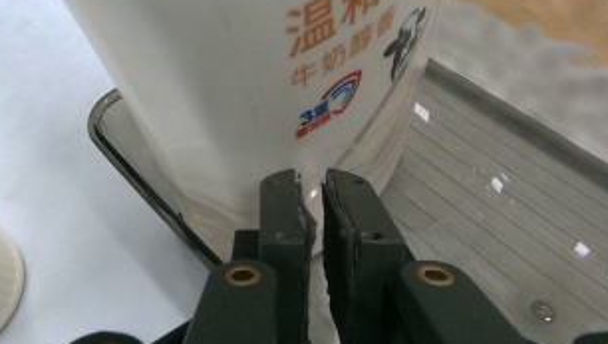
**Question:** I'd like to know the distance between the point at (555,52) and the point at (563,114). Give it in cm. Just the number.
**Answer:** 2.9

**Question:** How long would a straight line from the point at (515,152) to the point at (553,18) be in cm? Just the number.
**Answer:** 5.5

**Question:** Please tell me whether the point at (50,24) or the point at (535,227) is farther from the camera.
**Answer:** point at (50,24)

